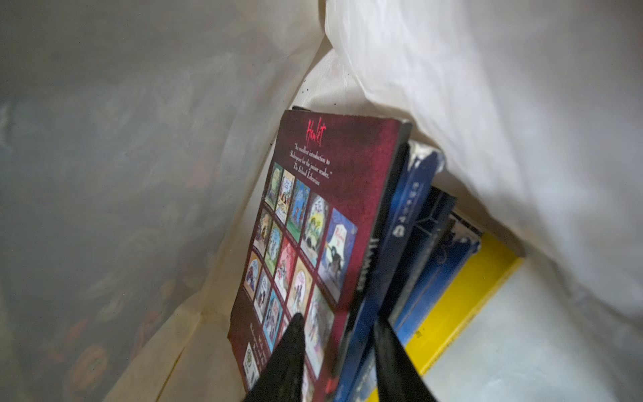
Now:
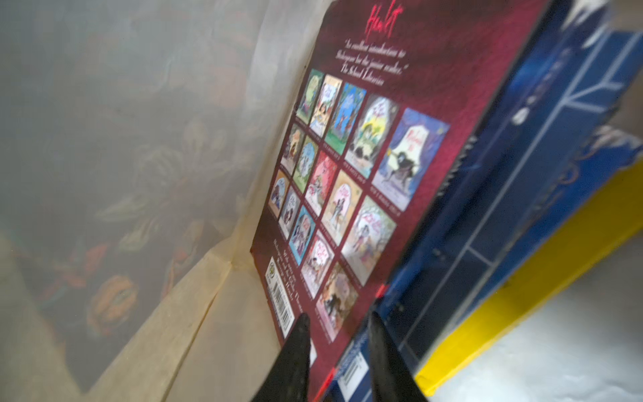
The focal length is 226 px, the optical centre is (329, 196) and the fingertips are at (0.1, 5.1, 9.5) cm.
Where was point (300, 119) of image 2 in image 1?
[268, 205]
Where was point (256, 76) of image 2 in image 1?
[226, 160]
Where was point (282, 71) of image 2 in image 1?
[249, 153]
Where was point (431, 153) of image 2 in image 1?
[349, 250]
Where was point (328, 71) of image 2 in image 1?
[285, 166]
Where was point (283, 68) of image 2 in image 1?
[250, 151]
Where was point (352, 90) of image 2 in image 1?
[301, 186]
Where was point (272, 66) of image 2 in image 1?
[241, 151]
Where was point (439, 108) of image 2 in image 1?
[351, 212]
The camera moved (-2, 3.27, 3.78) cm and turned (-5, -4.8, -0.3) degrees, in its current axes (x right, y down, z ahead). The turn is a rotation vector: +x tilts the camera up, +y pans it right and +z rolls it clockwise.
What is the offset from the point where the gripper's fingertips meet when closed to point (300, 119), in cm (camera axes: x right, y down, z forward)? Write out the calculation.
Same point in image 1: (268, 205)
Lens distortion: small, but non-square pixels can throw off triangulation
Estimated depth ~ 16.3 cm
Right of the camera ~ -2.2 cm
Down from the camera ~ -5.2 cm
From the fingertips = (right, down, depth) - fingertips = (-2.2, -5.2, 16.3) - (0.1, 5.1, 9.5) = (-2.3, -10.3, 6.8) cm
Between the fingers? no
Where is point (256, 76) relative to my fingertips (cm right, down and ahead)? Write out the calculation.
Same point in image 1: (226, 160)
Lens distortion: small, but non-square pixels can throw off triangulation
Estimated depth ~ 15.7 cm
Right of the camera ~ -5.2 cm
Down from the camera ~ -7.8 cm
From the fingertips = (right, down, depth) - fingertips = (-5.2, -7.8, 15.7) - (0.1, 5.1, 9.5) = (-5.3, -12.9, 6.2) cm
Between the fingers? no
